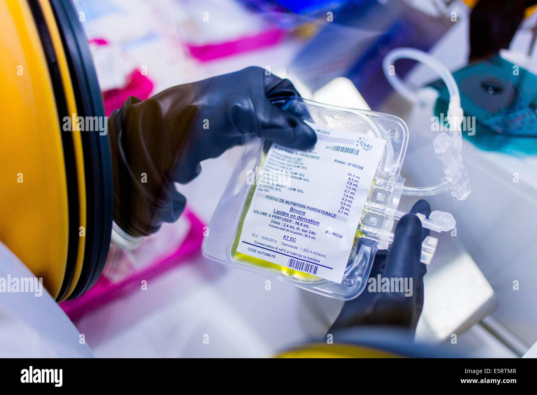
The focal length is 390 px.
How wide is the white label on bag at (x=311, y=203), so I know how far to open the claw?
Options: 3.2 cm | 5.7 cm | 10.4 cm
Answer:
10.4 cm
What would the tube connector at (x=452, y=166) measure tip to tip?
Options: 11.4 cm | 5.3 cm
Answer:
5.3 cm
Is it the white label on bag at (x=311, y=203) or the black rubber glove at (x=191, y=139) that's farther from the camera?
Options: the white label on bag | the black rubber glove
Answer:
the black rubber glove
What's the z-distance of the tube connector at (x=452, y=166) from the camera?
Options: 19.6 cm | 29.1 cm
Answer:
29.1 cm
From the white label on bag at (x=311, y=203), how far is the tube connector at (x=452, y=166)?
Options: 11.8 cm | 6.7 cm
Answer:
11.8 cm
